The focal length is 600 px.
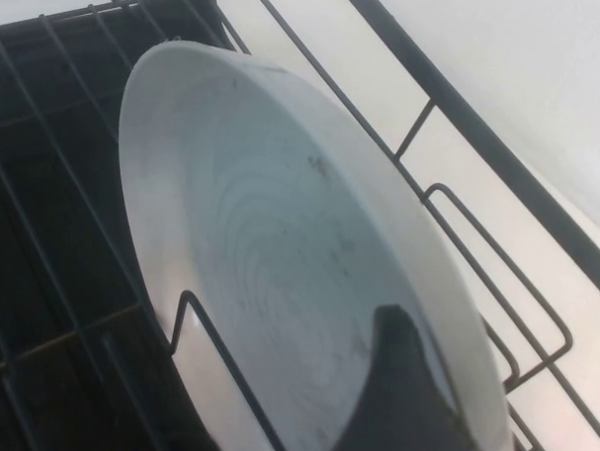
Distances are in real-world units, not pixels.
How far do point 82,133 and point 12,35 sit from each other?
0.281 feet

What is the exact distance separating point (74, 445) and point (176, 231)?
100 millimetres

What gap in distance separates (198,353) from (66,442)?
0.065 meters

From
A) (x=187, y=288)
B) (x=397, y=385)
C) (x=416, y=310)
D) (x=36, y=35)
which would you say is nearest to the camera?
(x=397, y=385)

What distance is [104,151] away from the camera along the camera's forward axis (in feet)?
1.067

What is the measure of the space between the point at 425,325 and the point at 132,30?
32.8 cm

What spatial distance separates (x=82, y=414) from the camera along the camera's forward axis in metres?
0.256

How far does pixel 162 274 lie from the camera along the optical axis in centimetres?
25.7

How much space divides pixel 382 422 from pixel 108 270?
0.781 ft

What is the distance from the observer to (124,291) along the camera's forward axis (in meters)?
0.285

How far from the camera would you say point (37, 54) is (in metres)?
0.353

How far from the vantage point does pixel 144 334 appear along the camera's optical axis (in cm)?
27.7

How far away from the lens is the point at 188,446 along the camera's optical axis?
25.6 centimetres

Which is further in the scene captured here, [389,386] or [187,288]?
[187,288]

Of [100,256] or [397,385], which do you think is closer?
[397,385]

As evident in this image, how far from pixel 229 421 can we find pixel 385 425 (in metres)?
0.191

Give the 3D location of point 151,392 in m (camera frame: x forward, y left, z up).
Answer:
(0.264, 0.066, -0.074)

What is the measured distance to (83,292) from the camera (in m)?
0.282

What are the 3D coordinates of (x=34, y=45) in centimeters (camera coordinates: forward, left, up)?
(35.7, 15.8, 10.7)

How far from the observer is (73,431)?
0.828 feet

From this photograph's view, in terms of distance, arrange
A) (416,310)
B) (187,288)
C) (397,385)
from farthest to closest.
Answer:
(187,288) > (416,310) > (397,385)

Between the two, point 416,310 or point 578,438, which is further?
point 578,438

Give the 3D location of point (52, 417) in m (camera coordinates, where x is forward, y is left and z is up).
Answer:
(0.253, 0.105, -0.082)
